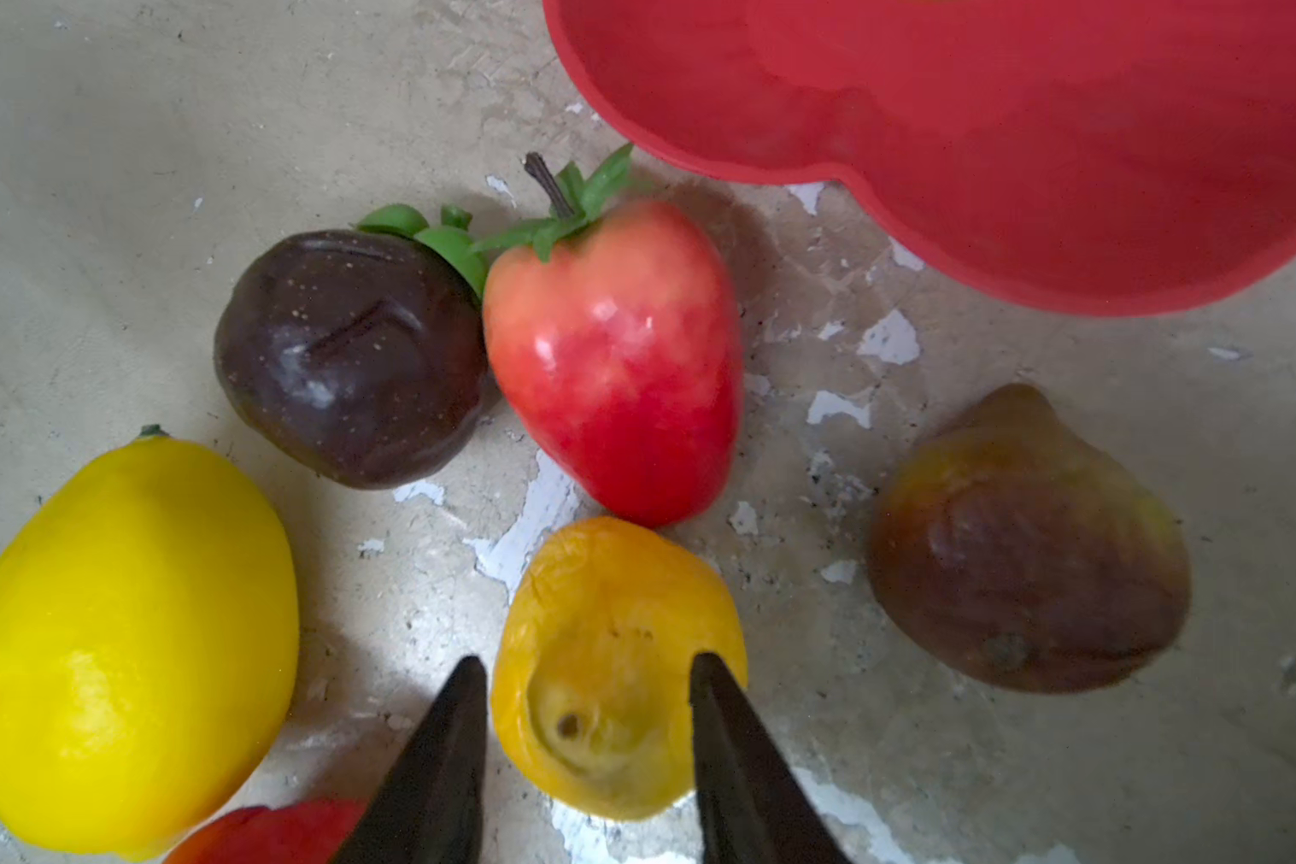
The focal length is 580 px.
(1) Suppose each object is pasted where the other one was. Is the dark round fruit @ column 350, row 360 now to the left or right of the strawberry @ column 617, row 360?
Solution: right
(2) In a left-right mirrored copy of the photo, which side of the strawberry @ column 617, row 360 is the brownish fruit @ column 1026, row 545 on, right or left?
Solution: left
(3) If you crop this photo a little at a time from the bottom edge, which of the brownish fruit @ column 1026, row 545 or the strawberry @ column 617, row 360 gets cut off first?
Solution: the brownish fruit
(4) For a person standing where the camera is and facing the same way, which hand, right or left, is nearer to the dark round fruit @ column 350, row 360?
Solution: left
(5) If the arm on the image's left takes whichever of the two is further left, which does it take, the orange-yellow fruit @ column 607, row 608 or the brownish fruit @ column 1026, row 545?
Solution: the orange-yellow fruit
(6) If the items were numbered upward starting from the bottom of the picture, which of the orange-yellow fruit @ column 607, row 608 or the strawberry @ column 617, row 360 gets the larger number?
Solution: the strawberry
